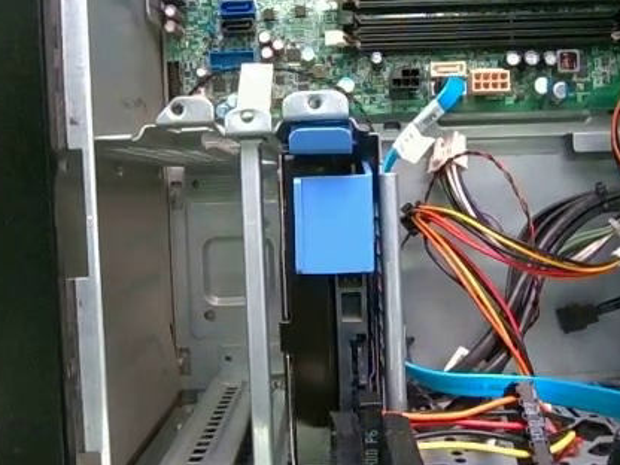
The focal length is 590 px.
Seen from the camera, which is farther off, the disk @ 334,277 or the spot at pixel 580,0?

The spot at pixel 580,0

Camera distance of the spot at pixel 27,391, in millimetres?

146 mm

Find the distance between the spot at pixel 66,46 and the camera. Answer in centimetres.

14.6 cm

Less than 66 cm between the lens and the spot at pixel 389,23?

Yes

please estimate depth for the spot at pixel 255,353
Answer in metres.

0.164 m

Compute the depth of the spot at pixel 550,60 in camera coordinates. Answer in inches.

11.0 in

